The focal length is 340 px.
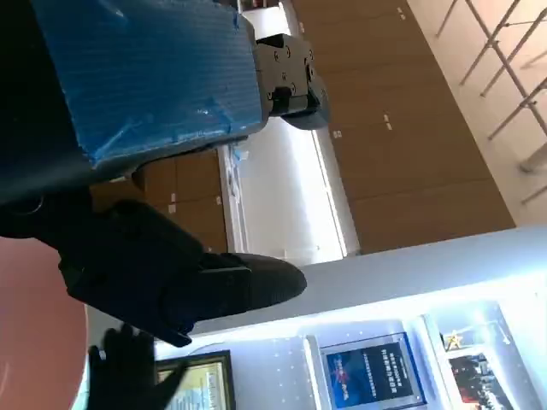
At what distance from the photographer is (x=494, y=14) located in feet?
9.17

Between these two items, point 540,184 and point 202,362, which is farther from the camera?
point 540,184

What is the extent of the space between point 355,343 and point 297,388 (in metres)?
0.25

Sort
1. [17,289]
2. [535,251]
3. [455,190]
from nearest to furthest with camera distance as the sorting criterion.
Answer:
[17,289]
[535,251]
[455,190]

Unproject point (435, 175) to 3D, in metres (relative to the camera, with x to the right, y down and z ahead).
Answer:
(0.949, -0.184, 1.942)

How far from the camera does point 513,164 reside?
2.41 m

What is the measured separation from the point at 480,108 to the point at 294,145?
1563 millimetres

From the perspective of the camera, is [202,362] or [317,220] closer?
[202,362]

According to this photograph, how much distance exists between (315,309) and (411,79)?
188.1cm

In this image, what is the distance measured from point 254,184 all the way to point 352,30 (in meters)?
1.35

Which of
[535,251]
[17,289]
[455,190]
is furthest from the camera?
[455,190]

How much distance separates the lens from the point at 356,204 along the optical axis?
190.6 centimetres

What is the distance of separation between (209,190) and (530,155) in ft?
7.50

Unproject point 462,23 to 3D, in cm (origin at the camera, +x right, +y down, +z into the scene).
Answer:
(170.4, -164.5, 296.8)

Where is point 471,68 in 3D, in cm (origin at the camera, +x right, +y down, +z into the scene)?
(163.4, -113.8, 272.6)

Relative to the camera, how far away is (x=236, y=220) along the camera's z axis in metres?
1.98

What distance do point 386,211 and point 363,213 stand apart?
0.424 ft

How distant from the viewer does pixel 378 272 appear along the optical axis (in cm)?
102.4

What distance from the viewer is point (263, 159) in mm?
2345

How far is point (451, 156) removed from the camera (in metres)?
1.98

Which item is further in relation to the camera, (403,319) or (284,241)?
(284,241)

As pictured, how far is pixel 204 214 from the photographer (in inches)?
75.10

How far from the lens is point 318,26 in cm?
246.2
